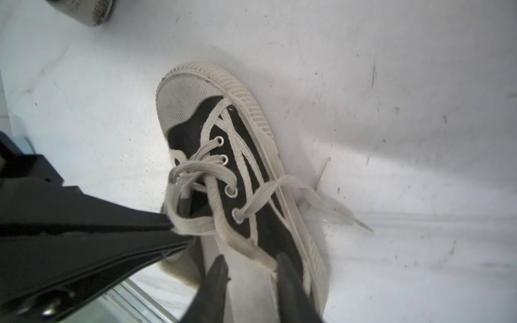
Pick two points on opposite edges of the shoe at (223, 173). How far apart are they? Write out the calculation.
True span ≈ 21.9 cm
Edge pixels: (156, 97), (328, 293)
Span in pixels = √((328 − 156)² + (293 − 97)²) = 261 px
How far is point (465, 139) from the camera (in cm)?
11.7
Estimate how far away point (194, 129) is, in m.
0.160
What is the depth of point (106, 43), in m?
0.238
